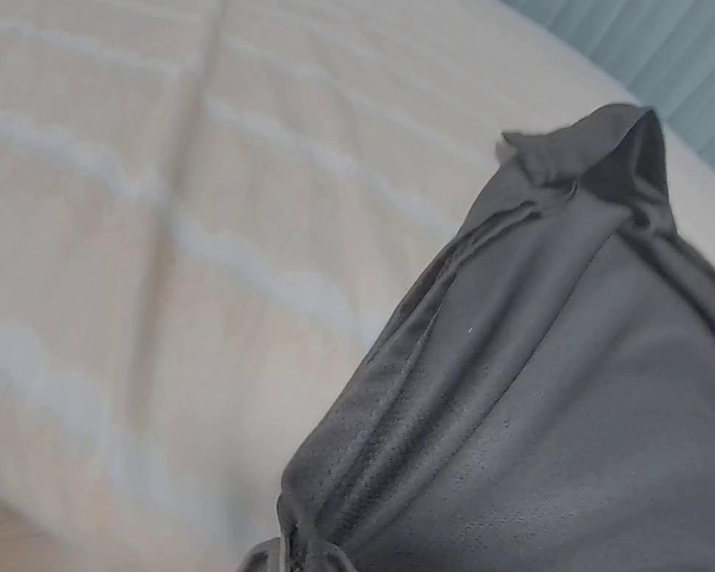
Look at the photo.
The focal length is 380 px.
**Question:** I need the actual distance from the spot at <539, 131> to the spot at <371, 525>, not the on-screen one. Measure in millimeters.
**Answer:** 340 mm

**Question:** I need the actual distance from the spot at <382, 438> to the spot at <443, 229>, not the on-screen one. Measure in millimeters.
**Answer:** 107 mm

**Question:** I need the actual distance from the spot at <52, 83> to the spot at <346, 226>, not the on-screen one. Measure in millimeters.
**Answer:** 158 mm

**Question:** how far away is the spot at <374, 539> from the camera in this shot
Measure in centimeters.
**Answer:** 9.3 cm

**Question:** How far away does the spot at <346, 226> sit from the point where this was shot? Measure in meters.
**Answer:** 0.156 m

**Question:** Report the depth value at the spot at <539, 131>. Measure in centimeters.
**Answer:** 32.0 cm

